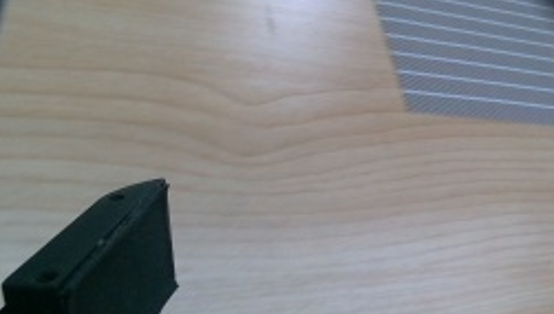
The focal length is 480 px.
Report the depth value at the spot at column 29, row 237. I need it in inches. 6.0 in
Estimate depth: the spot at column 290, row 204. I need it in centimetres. 17.8 cm
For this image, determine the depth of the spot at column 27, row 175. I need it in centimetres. 16.3 cm
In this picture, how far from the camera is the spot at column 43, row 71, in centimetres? 18.7 cm
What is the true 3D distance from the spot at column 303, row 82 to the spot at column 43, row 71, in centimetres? 10.2 cm
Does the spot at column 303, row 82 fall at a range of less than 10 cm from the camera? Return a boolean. false
